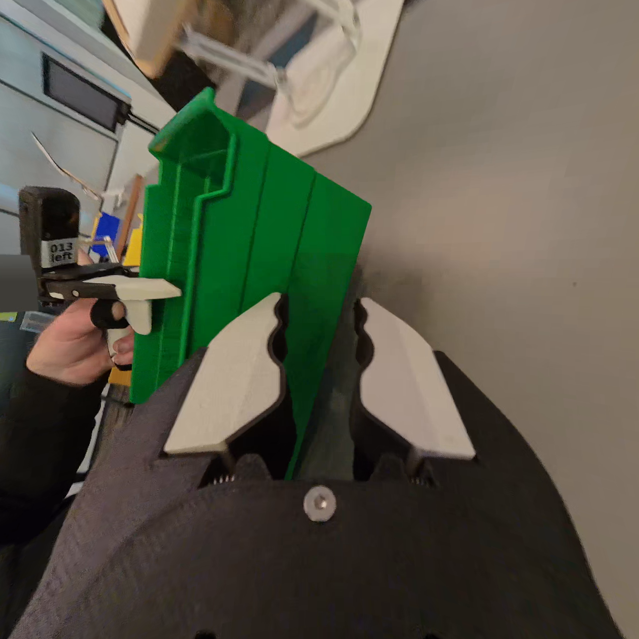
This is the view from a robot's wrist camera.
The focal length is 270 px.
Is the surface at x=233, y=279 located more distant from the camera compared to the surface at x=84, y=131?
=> no
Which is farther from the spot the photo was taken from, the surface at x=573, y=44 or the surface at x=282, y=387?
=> Out of the surface at x=573, y=44 and the surface at x=282, y=387, the one further from the camera is the surface at x=573, y=44.
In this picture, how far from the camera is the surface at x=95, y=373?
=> The surface at x=95, y=373 appears at a camera distance of 0.321 m.
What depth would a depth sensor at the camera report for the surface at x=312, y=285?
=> In this image, the depth of the surface at x=312, y=285 is roughly 0.169 m.
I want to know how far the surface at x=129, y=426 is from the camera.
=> The picture puts the surface at x=129, y=426 at a depth of 0.066 m.
